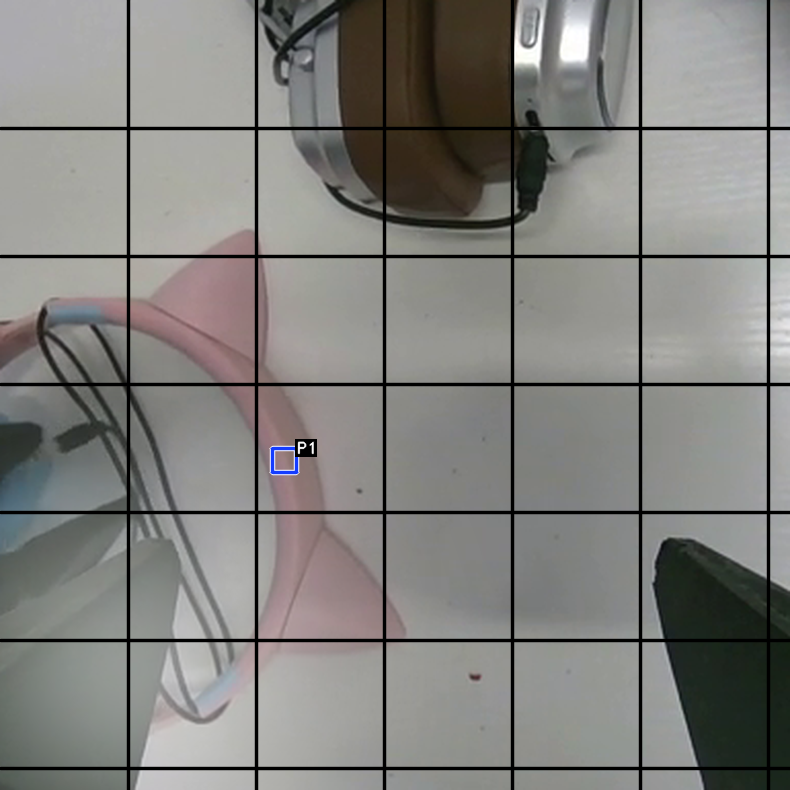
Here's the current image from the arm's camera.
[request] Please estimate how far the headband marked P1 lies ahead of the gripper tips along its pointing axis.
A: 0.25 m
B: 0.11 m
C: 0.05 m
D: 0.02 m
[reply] B
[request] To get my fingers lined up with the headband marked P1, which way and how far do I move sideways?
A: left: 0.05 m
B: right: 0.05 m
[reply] A
